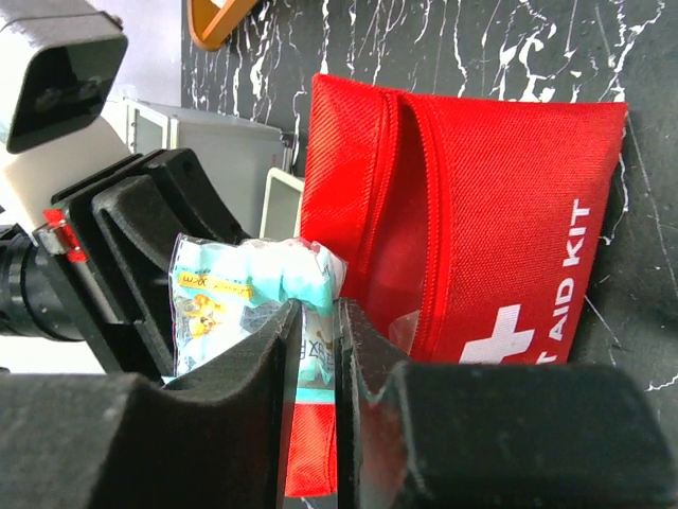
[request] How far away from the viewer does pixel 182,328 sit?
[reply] 14.7cm.
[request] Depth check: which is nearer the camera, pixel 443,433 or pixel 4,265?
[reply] Pixel 443,433.
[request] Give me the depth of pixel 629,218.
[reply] 18.5cm.
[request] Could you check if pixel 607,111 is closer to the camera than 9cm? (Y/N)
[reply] N.
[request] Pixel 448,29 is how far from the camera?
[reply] 25.2cm.
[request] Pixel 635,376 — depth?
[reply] 18.8cm.
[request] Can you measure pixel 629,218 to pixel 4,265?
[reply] 27.5cm.
